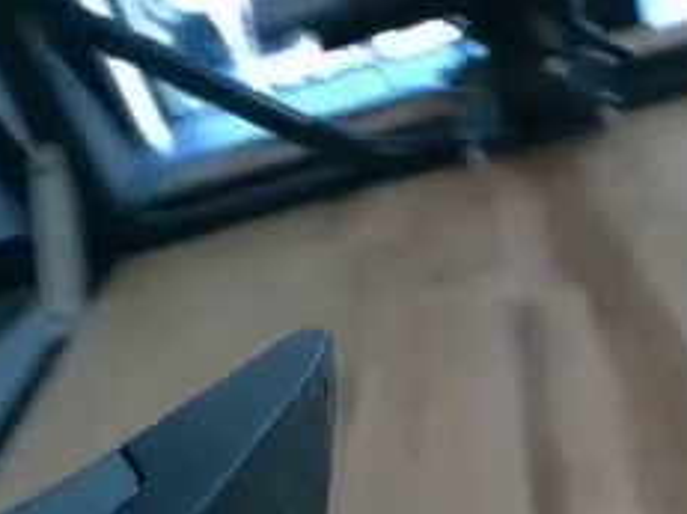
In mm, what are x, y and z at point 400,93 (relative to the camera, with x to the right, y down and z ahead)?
(54, -151, 882)

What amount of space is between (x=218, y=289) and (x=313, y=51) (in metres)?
0.461

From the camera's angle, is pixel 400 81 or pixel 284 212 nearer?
pixel 284 212

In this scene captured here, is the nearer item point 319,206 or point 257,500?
point 257,500

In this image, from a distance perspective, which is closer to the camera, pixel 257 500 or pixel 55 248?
pixel 257 500

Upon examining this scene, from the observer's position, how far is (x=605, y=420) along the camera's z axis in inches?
17.26

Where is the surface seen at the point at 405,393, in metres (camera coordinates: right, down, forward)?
(0.035, 0.072, 0.514)

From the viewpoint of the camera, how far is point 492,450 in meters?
0.450

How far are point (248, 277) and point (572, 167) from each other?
244mm

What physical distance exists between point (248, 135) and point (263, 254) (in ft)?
0.575

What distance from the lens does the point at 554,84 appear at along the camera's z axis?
69.8 cm

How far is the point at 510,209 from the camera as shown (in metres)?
0.648

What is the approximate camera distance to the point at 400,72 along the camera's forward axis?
3.080 ft

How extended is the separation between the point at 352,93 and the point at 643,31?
0.293m

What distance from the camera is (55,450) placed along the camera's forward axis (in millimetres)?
593

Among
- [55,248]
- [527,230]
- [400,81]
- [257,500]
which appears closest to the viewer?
[257,500]

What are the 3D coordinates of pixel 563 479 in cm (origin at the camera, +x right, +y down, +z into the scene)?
(9.6, 9.7, 41.6)

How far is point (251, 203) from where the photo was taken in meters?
0.784

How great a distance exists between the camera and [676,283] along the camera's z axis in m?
0.509

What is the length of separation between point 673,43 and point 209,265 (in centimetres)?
40.7

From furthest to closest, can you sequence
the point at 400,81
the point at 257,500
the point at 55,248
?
the point at 400,81 → the point at 55,248 → the point at 257,500

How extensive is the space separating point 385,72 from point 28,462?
531 millimetres

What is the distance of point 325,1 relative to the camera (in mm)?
1070
